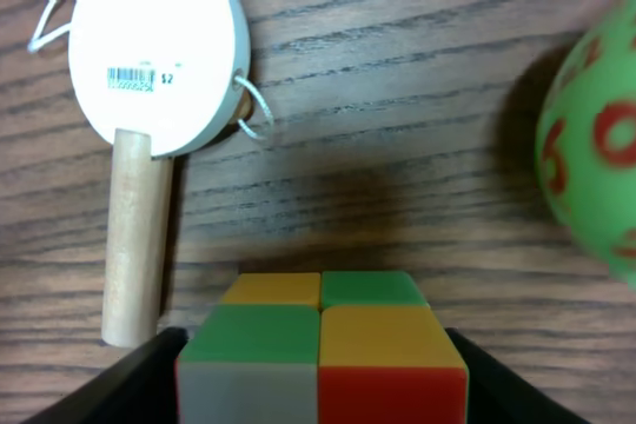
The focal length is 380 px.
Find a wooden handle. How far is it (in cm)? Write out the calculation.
Location: (140, 176)
Opposite edges: (107, 237), (165, 242)
Apparent size = √((165 − 107)² + (242 − 237)²) = 58 px
Real size ≈ 1.5 cm
Distance from the camera = focal length × real size ÷ apparent size = 380 × 1.5 ÷ 58 = 9.8 cm
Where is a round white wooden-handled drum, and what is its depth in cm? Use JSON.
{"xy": [159, 51], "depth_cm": 9.0}
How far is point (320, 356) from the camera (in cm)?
6.6
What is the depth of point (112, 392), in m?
0.062
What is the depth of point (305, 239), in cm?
11.1
